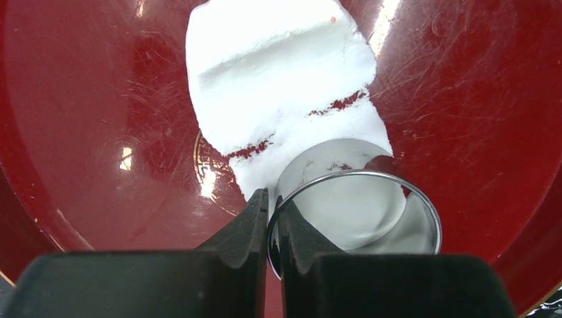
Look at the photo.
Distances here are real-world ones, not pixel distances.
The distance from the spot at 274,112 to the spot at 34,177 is 13.5 cm.
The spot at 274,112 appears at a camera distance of 13.4 cm.
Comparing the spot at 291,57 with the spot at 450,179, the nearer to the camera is the spot at 291,57.
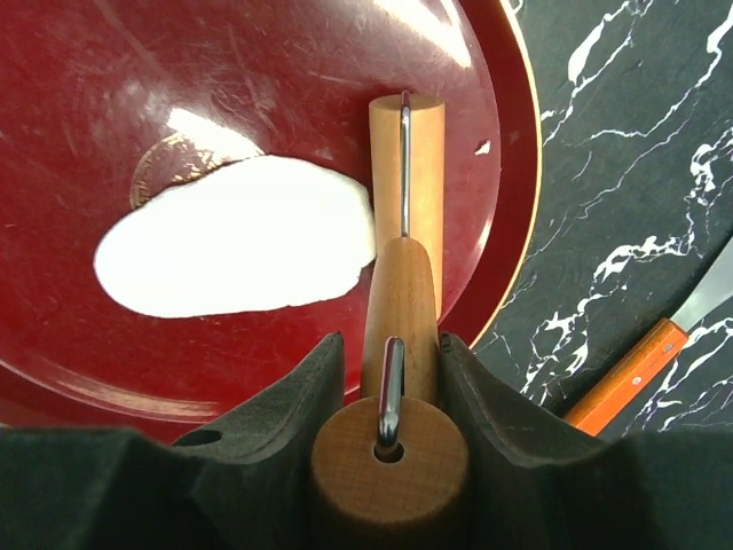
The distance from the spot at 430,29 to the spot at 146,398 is 24.3 cm.
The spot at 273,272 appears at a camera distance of 25.6 cm.
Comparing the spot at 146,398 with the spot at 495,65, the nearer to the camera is the spot at 495,65.
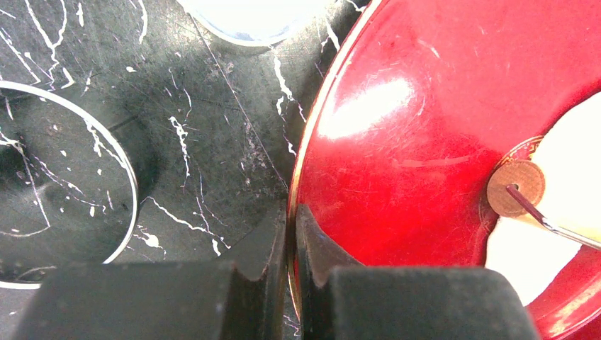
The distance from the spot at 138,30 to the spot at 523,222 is 21.7 cm.
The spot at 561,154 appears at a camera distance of 16.8 cm.
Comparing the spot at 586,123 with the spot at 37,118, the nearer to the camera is the spot at 37,118.
